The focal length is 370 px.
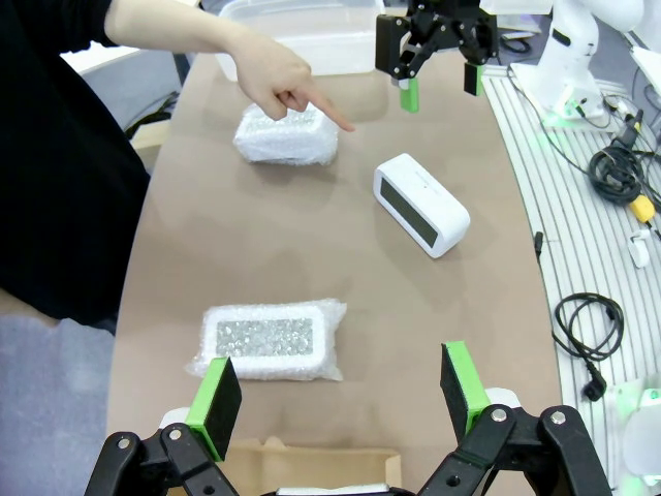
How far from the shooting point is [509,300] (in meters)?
0.455

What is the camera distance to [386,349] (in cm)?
44.1

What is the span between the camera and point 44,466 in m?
1.172

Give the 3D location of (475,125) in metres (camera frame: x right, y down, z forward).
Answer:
(0.243, -0.221, 0.589)

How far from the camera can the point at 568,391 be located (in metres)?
0.512

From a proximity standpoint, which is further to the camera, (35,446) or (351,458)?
(35,446)

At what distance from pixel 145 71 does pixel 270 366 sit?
2567 millimetres

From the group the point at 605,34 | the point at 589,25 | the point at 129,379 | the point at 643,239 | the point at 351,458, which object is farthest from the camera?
the point at 605,34

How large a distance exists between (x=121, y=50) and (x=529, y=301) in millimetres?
1115

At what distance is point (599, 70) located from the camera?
6.313 ft

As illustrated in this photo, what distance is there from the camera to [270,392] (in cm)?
42.7

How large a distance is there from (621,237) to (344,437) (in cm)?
67.9

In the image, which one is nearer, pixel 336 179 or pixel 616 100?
pixel 336 179

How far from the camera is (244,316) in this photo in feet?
1.351

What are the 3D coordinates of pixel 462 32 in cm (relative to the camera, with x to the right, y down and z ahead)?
(12.3, -21.3, 30.3)

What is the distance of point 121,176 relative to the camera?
0.586 m

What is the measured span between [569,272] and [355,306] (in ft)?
1.417

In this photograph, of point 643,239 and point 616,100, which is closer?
point 643,239

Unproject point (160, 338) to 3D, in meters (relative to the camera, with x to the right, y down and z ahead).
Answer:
(-0.235, 0.114, 0.463)

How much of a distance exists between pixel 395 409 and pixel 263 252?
0.267m

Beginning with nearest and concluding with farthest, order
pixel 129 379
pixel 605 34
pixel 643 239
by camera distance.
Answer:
pixel 129 379 → pixel 643 239 → pixel 605 34

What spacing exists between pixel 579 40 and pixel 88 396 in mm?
2079

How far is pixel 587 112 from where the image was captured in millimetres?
743
